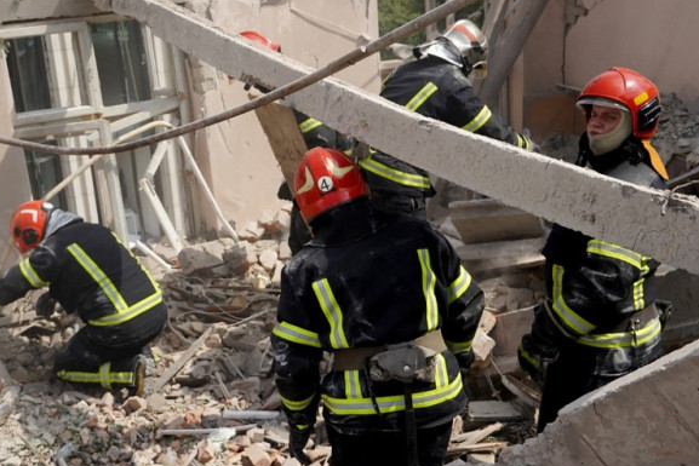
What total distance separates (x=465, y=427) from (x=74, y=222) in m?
3.05

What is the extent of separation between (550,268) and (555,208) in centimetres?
88

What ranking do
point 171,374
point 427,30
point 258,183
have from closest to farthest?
1. point 171,374
2. point 258,183
3. point 427,30

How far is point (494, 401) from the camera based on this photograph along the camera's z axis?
603 cm

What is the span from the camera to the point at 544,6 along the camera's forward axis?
1056 centimetres

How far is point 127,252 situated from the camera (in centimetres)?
655

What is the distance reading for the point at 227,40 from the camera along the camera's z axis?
239 inches

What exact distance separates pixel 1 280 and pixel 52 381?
0.94 m

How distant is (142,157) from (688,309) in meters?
10.6

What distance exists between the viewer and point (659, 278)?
227 inches

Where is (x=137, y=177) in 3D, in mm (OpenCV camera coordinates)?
(-3450, -907, 14942)

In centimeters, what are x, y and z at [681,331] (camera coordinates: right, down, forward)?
(207, 61, 575)

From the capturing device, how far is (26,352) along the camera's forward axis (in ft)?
23.5

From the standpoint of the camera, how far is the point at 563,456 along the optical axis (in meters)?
3.24

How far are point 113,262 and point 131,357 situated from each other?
75cm

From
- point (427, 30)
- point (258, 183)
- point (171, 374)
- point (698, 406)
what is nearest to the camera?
point (698, 406)

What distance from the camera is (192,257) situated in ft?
27.9

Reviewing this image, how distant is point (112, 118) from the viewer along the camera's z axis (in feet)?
29.9

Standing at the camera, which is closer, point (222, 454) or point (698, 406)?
point (698, 406)

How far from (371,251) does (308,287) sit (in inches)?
12.9

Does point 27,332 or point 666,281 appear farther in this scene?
point 27,332

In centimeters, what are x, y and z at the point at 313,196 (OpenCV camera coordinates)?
(-17, -17, 423)

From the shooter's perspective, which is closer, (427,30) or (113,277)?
(113,277)
